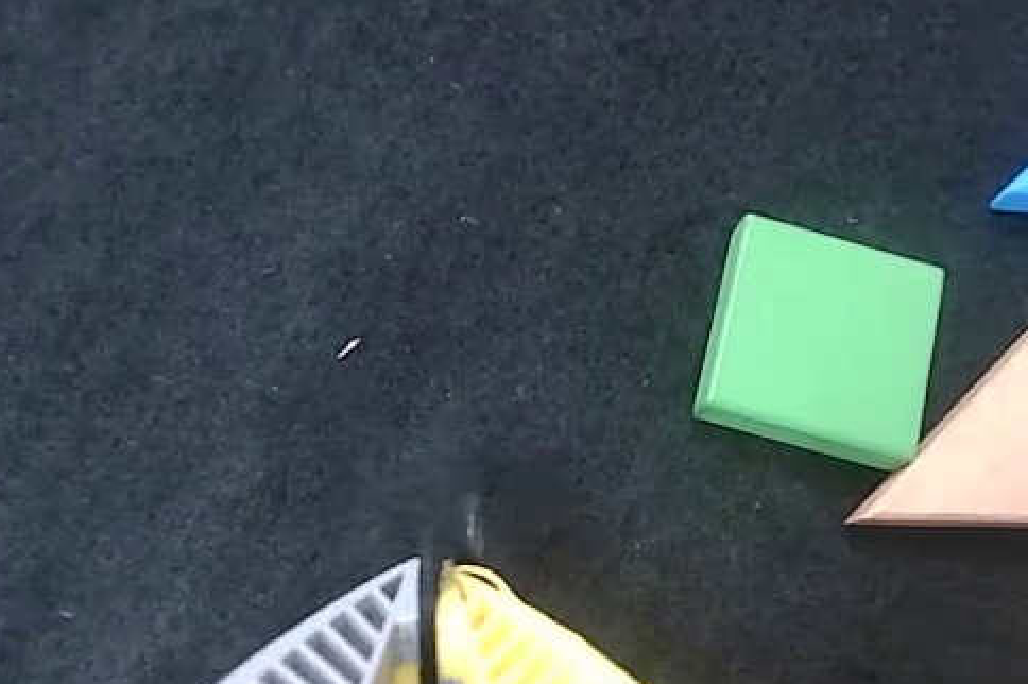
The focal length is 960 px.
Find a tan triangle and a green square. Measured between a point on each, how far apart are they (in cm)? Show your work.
Tan triangle: at (990, 466), depth ≈ 15.4 cm
Green square: at (825, 321), depth ≈ 15.6 cm
Gap across the image ≈ 3.4 cm
Depth gap = 15.6 - 15.4 = 0.2 cm
Straight-line distance = √(gap across the image² + depth gap²) = √(3.4² + 0.2²) = 3.4 cm
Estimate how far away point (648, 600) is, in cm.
15.3
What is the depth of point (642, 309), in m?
0.165
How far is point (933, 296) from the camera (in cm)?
15.8
